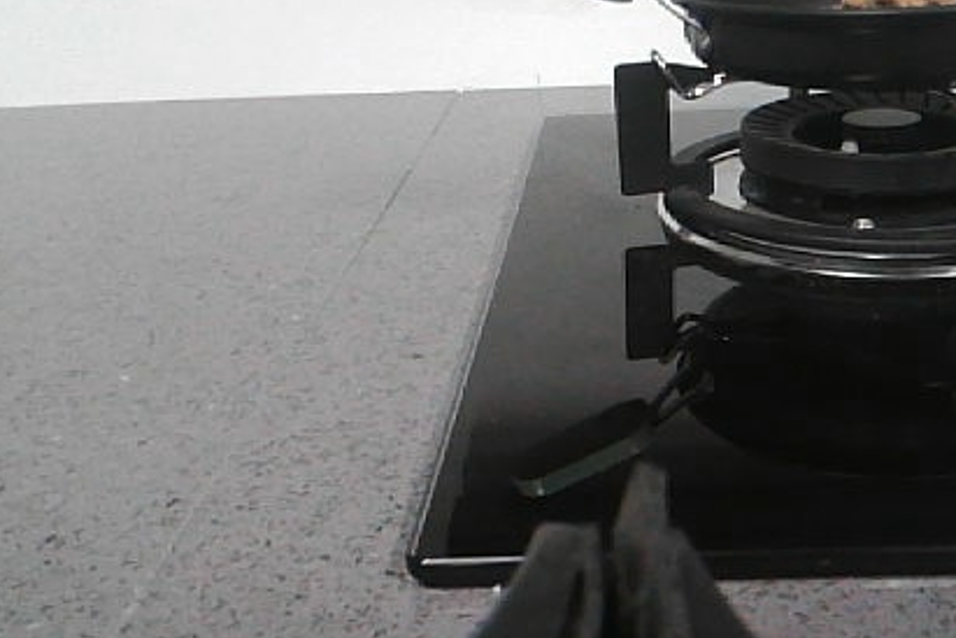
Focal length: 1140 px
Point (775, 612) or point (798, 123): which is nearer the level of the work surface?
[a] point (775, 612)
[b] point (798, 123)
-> [a] point (775, 612)
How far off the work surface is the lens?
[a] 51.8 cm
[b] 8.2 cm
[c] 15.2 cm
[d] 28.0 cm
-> [c] 15.2 cm
